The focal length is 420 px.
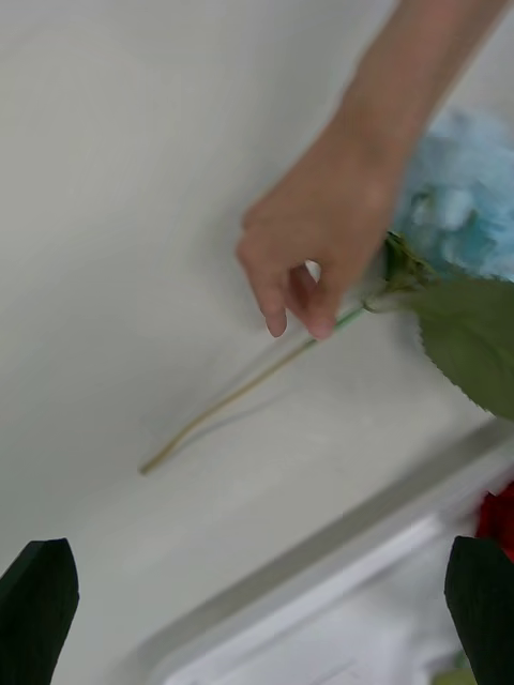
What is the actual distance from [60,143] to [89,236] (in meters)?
0.078

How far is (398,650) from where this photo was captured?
11.47 inches

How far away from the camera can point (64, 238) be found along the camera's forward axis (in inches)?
12.81

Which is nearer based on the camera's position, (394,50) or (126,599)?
(394,50)

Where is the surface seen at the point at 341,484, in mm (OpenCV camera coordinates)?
(65, 102, 304)

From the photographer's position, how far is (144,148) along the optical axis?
32.1cm

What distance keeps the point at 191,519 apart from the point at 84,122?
1.039 feet

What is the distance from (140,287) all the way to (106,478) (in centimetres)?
14.9

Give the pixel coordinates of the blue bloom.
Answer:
[460, 210]

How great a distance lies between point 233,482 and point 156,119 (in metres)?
0.281

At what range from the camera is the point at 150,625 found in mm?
316

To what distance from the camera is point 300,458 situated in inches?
12.09

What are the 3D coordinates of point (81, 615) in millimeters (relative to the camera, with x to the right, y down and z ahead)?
(-131, 210, 320)

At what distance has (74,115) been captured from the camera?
0.326 meters

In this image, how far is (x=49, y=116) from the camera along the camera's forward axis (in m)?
0.328

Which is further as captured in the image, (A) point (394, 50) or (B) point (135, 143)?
(B) point (135, 143)

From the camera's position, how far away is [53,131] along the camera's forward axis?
32.8cm

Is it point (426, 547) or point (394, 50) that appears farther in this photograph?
point (426, 547)
